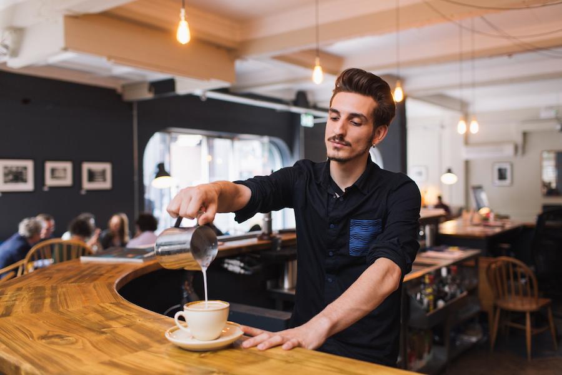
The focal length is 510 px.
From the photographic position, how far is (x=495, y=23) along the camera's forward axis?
232 inches

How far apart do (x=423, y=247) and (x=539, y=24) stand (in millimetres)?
3008

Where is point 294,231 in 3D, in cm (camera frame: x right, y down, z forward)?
(11, 35, 408)

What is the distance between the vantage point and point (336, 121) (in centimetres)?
160

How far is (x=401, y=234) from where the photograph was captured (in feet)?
4.93

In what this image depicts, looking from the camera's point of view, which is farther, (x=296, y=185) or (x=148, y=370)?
(x=296, y=185)

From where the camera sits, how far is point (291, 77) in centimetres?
820

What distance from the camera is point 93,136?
7551 millimetres

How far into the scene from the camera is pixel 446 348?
413 centimetres

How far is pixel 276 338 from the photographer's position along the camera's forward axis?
1216 millimetres

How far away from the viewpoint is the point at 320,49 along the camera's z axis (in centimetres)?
724

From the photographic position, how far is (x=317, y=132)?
9227 mm

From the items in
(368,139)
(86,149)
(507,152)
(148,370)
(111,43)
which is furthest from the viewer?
(507,152)

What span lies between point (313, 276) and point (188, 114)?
24.9 feet

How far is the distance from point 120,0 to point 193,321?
3591 millimetres

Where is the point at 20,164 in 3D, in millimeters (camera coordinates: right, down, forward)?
(-3383, -296, 6672)

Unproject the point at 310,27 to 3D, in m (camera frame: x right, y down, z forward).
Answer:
(0.32, -1.73, 5.56)

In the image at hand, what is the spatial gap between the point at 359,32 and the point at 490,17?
165 cm

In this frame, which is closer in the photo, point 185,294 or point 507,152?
point 185,294

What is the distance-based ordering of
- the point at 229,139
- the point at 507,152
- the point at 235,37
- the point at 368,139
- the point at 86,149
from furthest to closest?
the point at 507,152
the point at 229,139
the point at 86,149
the point at 235,37
the point at 368,139

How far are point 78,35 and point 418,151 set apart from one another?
10942 mm

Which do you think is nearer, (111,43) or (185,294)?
(185,294)

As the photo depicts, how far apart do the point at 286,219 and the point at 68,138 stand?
17.4 ft
